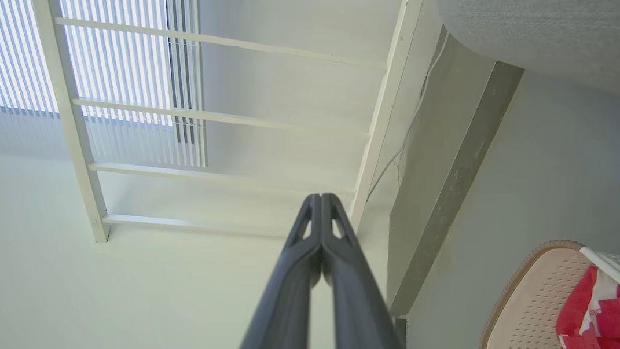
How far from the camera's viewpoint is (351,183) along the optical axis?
41.63 inches

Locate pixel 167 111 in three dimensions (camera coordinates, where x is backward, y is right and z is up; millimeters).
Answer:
(-752, -377, 165)

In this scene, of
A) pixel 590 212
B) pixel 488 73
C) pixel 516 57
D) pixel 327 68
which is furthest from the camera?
pixel 327 68

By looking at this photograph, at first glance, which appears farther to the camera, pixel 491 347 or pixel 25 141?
pixel 25 141

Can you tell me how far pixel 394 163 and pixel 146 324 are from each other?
98.3 cm

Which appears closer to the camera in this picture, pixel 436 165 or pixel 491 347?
pixel 491 347

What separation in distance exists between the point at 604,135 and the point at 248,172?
90.6 centimetres

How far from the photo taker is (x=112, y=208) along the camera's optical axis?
36.92 inches

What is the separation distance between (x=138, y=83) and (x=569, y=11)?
86.3 cm

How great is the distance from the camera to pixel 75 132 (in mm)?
748

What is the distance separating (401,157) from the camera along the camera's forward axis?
1016 mm

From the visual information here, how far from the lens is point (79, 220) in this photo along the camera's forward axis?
3.029 ft

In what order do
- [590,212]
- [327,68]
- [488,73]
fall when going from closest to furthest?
[590,212] < [488,73] < [327,68]

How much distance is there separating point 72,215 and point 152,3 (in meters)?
0.73

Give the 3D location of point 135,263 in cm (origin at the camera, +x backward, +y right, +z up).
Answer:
(-90.9, -56.6, -28.9)

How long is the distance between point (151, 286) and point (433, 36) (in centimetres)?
115.6

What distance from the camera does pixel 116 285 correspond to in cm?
88.2

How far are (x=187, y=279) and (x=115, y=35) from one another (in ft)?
2.38

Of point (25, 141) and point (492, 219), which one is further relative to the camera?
point (25, 141)

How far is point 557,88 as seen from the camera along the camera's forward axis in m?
0.50

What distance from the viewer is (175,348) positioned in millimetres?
852

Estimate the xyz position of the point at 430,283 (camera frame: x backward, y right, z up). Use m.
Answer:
(-0.856, 0.369, -0.334)

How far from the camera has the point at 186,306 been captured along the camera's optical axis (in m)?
0.89
